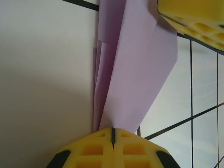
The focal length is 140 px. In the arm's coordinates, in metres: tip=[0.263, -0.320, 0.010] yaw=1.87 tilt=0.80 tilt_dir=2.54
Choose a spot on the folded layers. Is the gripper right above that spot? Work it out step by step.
Folded layers: pixel (136, 69)
Spot straight below the gripper: (109, 133)
Gap right in the image ≈ 0.025 m
Gap up in the image ≈ 0.047 m
Image right, in the arm's axes = (cos(yaw), sin(yaw)) = (cos(1.87), sin(1.87)) = (-0.295, 0.956)
Image up, in the arm's axes = (-sin(yaw), cos(yaw)) = (-0.956, -0.295)
Move = gap right × image right + gap up × image up = 0.025 × (-0.295, 0.956) + 0.047 × (-0.956, -0.295) = (-0.052, 0.010) m
Goal = tip + move = (0.263, -0.320) + (-0.052, 0.010) = (0.211, -0.310) m
Distance to move = √((-0.052)² + 0.010²) = 0.053 m
Lined up (within 0.02 m)? 0.053 ≥ 0.02, so no
